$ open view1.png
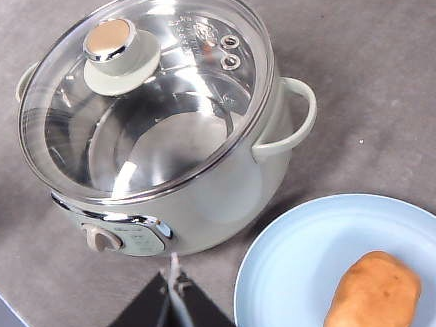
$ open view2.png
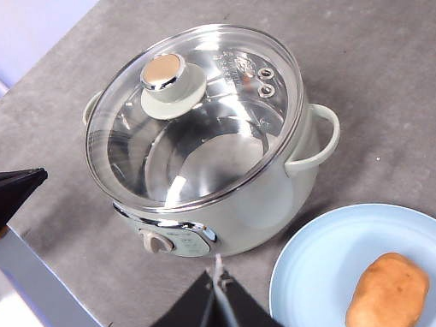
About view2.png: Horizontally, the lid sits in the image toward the left.
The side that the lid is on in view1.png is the left.
